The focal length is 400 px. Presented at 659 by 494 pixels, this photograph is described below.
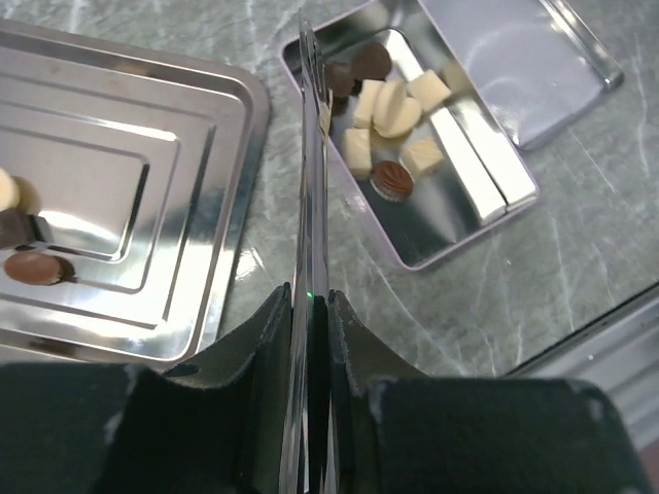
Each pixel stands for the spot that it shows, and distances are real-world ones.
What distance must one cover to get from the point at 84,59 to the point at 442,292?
348 millimetres

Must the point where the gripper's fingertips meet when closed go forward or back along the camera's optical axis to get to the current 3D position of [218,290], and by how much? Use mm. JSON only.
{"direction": "forward", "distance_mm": 159}

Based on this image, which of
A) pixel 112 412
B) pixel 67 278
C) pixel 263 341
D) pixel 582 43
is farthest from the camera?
pixel 582 43

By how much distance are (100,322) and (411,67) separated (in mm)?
325

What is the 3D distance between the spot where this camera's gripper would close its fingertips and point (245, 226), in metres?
0.18

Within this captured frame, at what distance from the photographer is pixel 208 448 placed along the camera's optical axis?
0.06 meters

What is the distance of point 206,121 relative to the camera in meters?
0.33

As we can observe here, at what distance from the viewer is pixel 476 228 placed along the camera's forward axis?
32.6 cm

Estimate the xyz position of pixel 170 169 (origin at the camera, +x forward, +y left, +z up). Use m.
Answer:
(0.324, 0.127, 0.065)

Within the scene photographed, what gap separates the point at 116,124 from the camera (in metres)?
0.33

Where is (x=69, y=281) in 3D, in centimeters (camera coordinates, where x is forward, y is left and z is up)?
(31.0, 20.1, -2.5)

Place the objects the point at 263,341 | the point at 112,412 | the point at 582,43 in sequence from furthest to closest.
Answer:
the point at 582,43
the point at 263,341
the point at 112,412

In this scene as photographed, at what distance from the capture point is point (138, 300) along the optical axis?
31.0 centimetres

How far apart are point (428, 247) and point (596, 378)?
0.17 meters

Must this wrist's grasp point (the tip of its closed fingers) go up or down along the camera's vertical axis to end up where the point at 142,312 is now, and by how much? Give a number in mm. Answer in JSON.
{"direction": "down", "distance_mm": 31}

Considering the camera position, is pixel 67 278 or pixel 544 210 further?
pixel 544 210

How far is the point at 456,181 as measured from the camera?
330 millimetres

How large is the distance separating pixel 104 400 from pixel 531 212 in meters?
0.36

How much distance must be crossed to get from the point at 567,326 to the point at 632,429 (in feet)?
0.30

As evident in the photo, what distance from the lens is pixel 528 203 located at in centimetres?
28.9

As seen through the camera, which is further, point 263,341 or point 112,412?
point 263,341

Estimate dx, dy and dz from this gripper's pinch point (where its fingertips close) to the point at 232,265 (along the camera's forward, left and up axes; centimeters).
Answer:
(16.1, 6.8, 0.6)

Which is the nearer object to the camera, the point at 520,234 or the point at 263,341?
the point at 263,341

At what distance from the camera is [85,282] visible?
31.0 centimetres

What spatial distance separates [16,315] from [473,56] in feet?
1.40

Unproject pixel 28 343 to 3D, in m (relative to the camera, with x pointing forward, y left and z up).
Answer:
(0.301, 0.226, -0.071)

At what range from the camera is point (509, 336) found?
12.55 inches
